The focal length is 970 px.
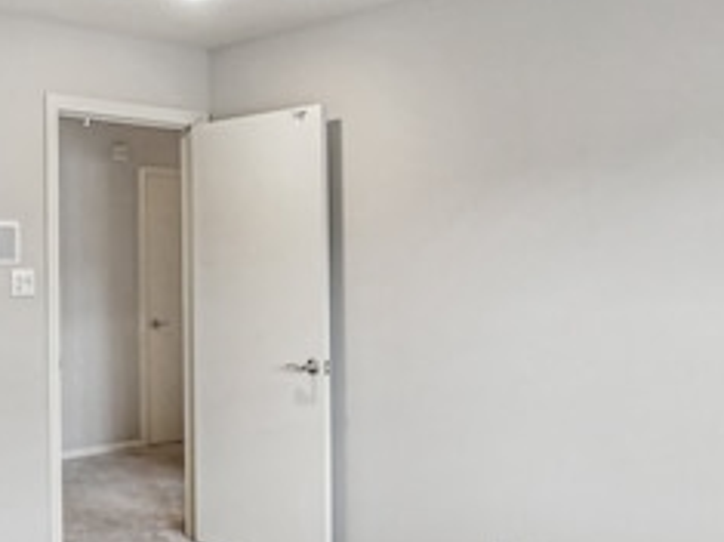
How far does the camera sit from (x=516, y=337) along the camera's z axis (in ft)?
12.6

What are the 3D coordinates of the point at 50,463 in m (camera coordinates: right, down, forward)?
(-1.38, 0.86, 4.13)

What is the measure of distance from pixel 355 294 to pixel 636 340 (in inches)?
47.0

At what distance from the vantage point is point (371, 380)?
4246 mm

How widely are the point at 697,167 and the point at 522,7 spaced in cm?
89

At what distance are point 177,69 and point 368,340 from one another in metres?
1.64

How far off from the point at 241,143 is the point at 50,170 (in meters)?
0.90

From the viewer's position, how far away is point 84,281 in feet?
22.4

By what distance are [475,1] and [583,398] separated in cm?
154

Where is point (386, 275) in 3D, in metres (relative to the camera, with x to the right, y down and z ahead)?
(0.07, 0.02, 4.20)

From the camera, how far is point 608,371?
3620 millimetres

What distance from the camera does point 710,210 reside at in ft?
11.1

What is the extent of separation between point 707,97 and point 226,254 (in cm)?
211

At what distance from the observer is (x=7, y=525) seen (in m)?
3.94

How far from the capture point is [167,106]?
15.2 feet

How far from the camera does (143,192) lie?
7201 mm

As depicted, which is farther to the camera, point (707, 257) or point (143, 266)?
point (143, 266)

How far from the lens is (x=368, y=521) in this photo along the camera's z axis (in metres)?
4.25

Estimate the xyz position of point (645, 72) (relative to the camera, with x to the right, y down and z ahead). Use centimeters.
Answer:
(89, -66, 351)

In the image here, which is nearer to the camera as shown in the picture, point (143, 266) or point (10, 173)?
point (10, 173)
